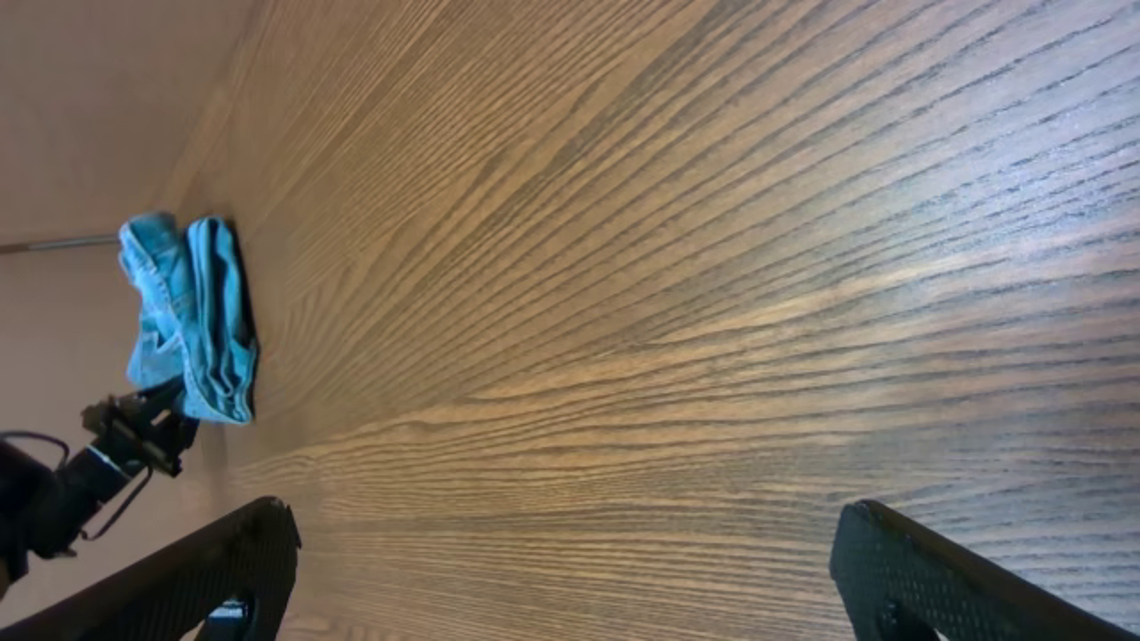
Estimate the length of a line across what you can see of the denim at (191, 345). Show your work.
True size ≈ 19.6 cm
Opposite edges: (184, 237), (196, 418)
Apparent size = √((196 − 184)² + (418 − 237)²) = 181 px
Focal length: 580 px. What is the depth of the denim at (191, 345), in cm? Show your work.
Distance = focal length × true size / apparent size = 580 × 19.6 / 181 = 62.8 cm
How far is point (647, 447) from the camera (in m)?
0.26
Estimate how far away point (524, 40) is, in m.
0.29
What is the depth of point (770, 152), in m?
0.21
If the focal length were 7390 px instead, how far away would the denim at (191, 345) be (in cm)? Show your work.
Distance = focal length × true size / apparent size = 7390 × 19.6 / 181 = 800.2 cm
